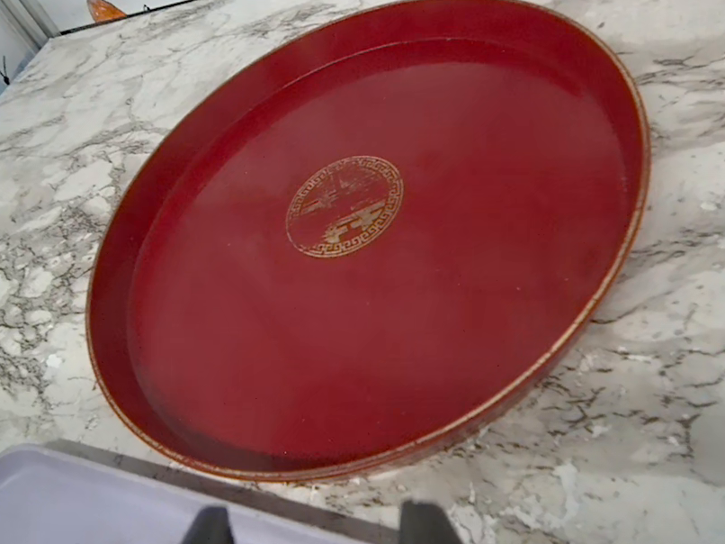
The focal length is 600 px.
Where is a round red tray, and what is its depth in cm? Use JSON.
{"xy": [368, 238], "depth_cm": 31.3}
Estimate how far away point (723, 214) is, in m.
0.25
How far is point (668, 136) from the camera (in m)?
0.28
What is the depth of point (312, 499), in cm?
24.1
